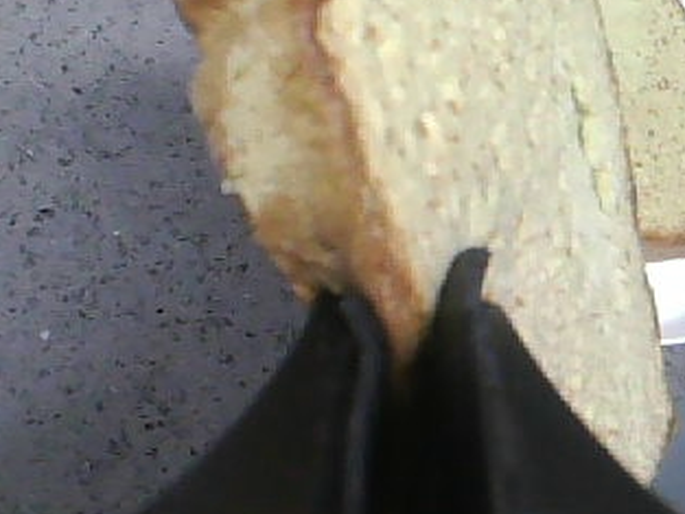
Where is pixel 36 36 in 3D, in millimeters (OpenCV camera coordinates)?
(-86, -63, 306)

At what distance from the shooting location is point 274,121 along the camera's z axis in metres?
0.113

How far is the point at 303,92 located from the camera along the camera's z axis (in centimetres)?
11.1

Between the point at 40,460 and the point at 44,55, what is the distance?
4.36 inches

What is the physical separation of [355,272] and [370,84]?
0.020 meters

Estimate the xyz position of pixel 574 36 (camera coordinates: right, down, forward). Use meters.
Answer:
(0.038, -0.036, 0.173)

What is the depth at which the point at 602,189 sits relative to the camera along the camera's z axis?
17.6 cm

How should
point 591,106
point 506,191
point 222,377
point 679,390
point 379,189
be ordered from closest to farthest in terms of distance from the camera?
point 379,189 → point 506,191 → point 591,106 → point 222,377 → point 679,390

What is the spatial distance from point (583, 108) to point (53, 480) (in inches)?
6.43

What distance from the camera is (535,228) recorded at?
15.0cm

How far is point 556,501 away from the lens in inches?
3.16

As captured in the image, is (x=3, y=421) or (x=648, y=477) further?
(x=3, y=421)

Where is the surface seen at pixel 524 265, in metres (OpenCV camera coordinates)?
(0.025, 0.001, 0.145)

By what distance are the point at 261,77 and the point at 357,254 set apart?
21 millimetres

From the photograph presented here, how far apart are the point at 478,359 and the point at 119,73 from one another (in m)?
0.231

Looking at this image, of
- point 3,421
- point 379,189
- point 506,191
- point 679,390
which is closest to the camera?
point 379,189

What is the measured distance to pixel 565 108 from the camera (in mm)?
165

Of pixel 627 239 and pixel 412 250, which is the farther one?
pixel 627 239

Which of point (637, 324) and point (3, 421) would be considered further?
point (3, 421)

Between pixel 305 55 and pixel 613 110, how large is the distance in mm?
93

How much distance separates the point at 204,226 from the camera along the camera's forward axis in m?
0.305

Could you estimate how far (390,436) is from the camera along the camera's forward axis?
0.380ft

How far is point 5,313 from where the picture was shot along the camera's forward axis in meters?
0.278
